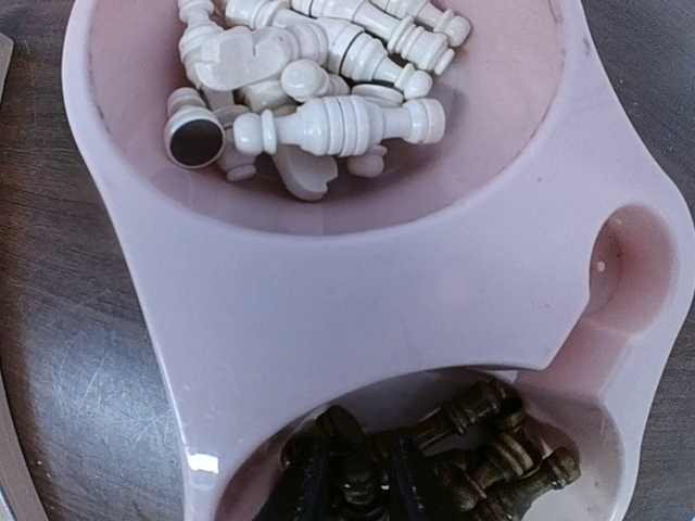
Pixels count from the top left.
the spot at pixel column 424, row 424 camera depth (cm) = 10.6
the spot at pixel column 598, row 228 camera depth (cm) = 7.3
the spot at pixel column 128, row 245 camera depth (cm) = 6.7
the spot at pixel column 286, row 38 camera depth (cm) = 8.8
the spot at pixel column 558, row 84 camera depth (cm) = 7.0
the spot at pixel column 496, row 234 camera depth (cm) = 7.1
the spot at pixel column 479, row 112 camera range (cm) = 10.2
